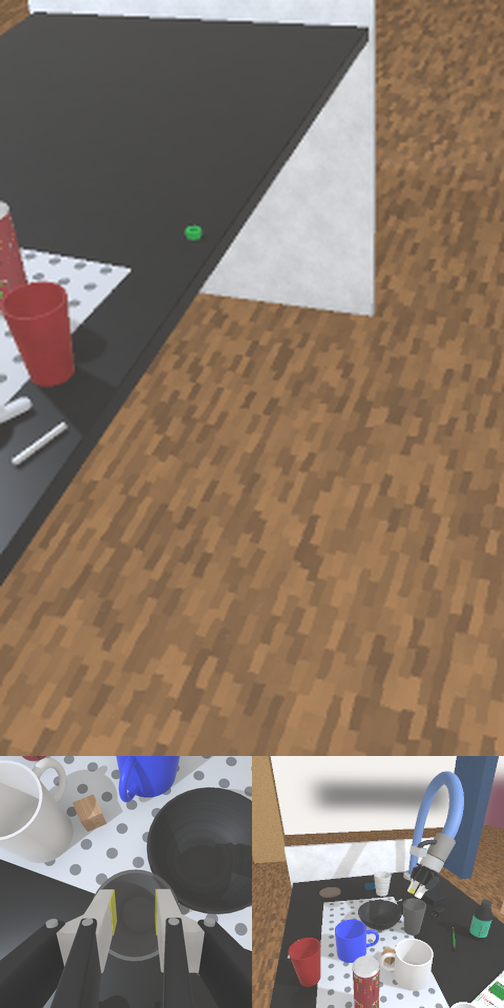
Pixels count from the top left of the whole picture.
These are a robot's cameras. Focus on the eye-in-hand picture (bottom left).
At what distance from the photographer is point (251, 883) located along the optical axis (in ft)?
0.700

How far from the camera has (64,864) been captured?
27.6cm

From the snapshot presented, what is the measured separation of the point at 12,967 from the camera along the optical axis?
2.52 inches

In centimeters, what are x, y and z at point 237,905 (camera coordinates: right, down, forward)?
(12.3, 2.6, 19.7)

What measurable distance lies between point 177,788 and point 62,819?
0.560ft

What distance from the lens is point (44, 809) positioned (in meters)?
0.208

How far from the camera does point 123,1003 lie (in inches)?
9.35

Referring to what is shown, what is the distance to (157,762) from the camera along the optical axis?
0.708 feet

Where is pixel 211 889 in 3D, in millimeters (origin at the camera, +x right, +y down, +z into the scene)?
(113, 10, 239)

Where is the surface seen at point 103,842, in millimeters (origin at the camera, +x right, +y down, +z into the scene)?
(-31, -57, 276)

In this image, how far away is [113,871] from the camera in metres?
0.267

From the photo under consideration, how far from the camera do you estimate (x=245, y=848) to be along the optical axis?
234mm

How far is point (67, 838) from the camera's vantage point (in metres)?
0.269
